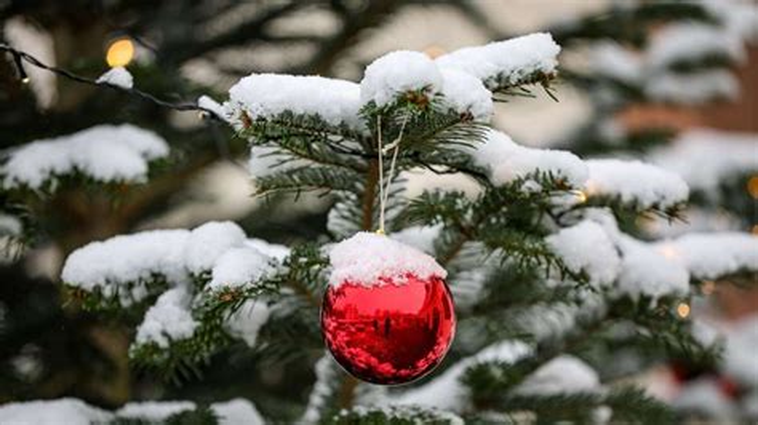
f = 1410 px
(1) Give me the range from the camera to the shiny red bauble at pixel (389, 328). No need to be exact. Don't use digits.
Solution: eighty-four centimetres
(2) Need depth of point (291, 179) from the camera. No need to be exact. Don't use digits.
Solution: ninety-three centimetres
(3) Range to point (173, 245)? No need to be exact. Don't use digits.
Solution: ninety-seven centimetres
